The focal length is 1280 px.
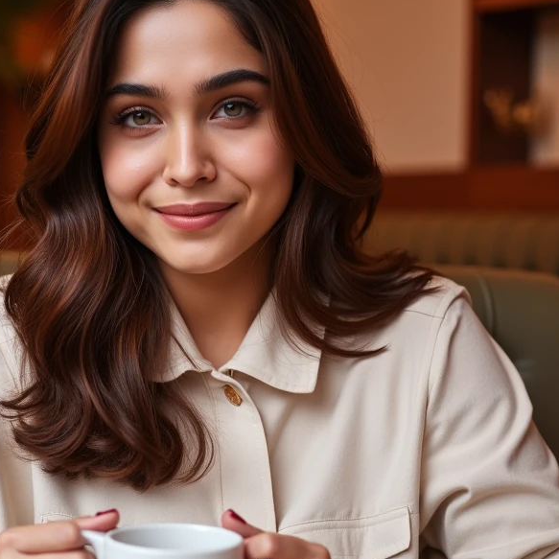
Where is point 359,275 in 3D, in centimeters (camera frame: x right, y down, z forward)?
(9, 0, 146)

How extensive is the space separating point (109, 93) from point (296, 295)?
30 cm

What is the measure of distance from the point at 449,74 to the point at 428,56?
5.4 inches

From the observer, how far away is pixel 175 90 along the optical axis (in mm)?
1294

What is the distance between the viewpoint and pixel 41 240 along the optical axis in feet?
4.70

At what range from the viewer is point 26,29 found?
7205mm

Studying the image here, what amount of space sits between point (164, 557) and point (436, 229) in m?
3.65

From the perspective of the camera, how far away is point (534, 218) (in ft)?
13.6

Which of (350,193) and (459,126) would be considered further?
(459,126)

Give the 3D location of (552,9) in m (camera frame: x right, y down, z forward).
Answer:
(0.98, -0.97, 4.66)

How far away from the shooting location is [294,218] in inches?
56.8

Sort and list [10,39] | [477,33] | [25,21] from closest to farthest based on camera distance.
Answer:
[477,33]
[10,39]
[25,21]

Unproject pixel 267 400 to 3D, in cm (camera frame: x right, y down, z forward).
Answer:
(-1, 13, 137)

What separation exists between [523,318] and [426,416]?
411 mm

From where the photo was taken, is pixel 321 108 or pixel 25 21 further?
pixel 25 21

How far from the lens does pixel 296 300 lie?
1412 mm

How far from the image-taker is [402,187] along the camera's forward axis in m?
5.13

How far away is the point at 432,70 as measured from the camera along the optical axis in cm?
501

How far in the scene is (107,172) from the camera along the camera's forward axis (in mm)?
1334

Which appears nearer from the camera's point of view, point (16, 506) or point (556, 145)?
point (16, 506)

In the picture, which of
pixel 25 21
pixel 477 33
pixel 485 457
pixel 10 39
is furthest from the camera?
pixel 25 21

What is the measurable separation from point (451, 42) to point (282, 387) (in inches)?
149

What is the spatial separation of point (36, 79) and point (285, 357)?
596 mm
